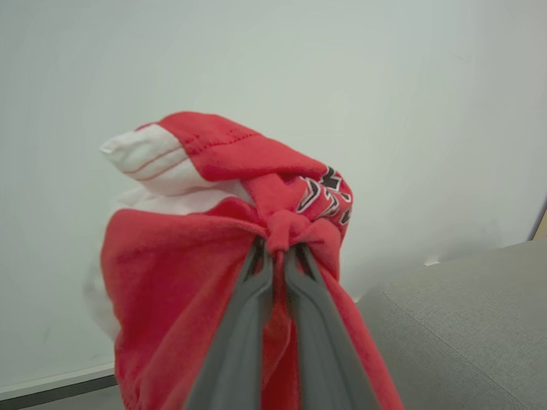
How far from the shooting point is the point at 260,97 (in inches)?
22.41

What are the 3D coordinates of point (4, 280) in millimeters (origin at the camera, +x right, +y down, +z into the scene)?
(-480, 134, 466)

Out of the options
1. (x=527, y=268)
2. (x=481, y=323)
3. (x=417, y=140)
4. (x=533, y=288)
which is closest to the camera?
(x=481, y=323)

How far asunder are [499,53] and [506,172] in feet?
1.557

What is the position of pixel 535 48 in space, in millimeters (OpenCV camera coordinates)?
(871, -523, 896)

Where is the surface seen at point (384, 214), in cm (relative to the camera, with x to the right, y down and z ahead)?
(33.9, 3.1, 84.6)

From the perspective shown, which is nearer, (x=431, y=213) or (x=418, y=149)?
(x=418, y=149)

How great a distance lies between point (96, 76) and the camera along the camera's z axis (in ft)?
1.442

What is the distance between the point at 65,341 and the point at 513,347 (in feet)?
2.712

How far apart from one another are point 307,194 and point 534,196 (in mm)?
1668

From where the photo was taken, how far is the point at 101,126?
465 mm

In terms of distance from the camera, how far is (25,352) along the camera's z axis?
517 mm

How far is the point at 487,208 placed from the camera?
1.099 m

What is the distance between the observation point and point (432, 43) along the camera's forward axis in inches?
27.96

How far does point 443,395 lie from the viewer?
418 millimetres

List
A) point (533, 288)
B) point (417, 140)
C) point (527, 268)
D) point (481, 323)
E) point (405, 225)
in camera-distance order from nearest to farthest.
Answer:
point (481, 323) < point (533, 288) < point (527, 268) < point (417, 140) < point (405, 225)

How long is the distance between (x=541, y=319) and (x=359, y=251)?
1.463ft

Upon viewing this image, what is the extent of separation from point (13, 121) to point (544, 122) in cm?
164.0

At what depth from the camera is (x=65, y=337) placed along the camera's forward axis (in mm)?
543

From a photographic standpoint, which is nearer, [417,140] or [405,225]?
[417,140]

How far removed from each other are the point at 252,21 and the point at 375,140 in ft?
1.353

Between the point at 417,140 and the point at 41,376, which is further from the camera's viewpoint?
the point at 417,140

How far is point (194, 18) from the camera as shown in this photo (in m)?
0.475
